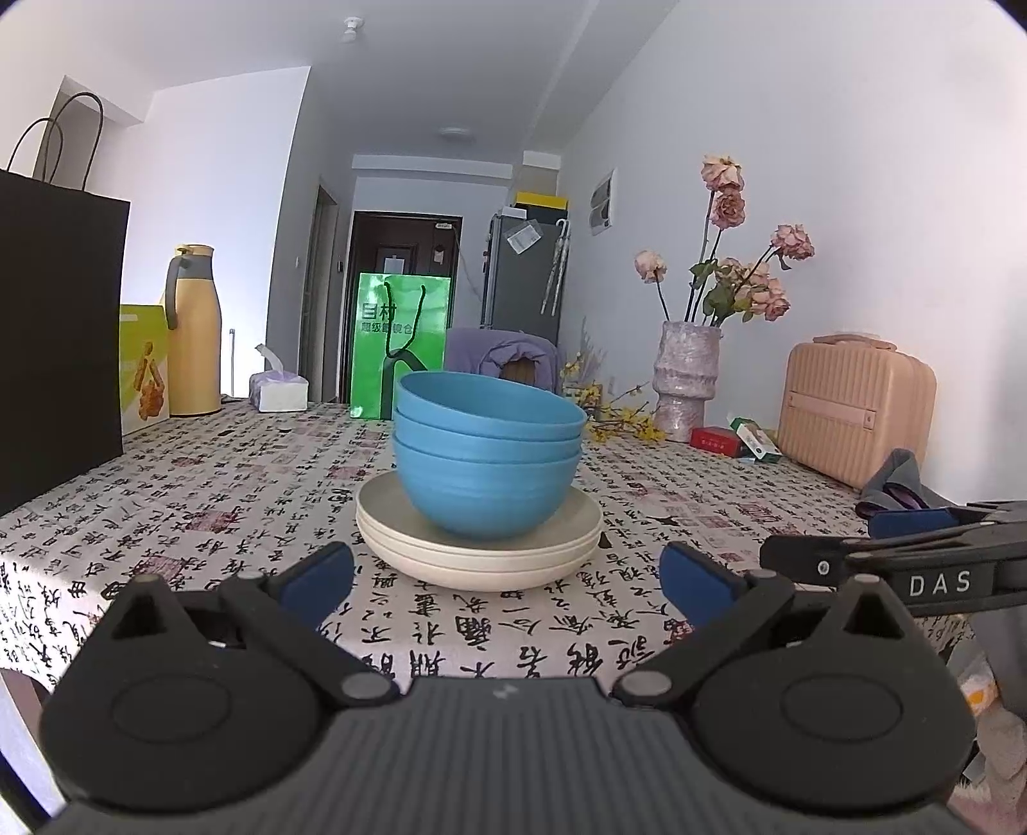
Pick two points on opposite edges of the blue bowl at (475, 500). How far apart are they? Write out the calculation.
Real size: about 12.2 cm
Edge pixels: (403, 485), (564, 499)
Size in pixels = sqrt((564 - 403)^2 + (499 - 485)^2) = 162 px
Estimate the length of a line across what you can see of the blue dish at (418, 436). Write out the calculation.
Real size: about 12.9 cm
Edge pixels: (395, 430), (570, 457)
Size in pixels = sqrt((570 - 395)^2 + (457 - 430)^2) = 177 px
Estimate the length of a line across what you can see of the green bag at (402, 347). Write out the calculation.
Real size: about 17.5 cm
Edge pixels: (353, 344), (443, 350)
Size in pixels = sqrt((443 - 353)^2 + (350 - 344)^2) = 90 px
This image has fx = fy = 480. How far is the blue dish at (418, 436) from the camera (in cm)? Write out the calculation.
Distance = focal length * real size / size in pixels = 480 * 12.9 / 177 = 35.0 cm
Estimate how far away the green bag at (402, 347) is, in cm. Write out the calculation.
Distance = focal length * real size / size in pixels = 480 * 17.5 / 90 = 93.3 cm
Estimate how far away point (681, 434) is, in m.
0.96
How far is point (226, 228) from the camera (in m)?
2.67
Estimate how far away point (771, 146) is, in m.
1.08
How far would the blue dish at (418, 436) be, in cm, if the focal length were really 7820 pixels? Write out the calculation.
Distance = focal length * real size / size in pixels = 7820 * 12.9 / 177 = 569.9 cm
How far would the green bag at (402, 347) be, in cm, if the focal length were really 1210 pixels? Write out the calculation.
Distance = focal length * real size / size in pixels = 1210 * 17.5 / 90 = 235.3 cm
